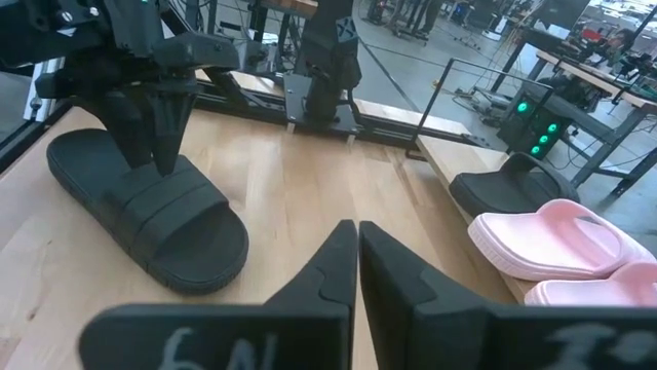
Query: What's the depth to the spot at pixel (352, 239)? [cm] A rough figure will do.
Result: 9
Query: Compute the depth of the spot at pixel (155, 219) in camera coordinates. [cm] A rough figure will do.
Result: 27
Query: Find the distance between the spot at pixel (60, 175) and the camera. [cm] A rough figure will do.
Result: 31
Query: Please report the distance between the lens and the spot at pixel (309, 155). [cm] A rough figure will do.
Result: 51
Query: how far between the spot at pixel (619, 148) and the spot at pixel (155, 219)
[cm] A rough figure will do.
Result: 401
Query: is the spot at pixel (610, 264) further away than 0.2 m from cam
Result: Yes
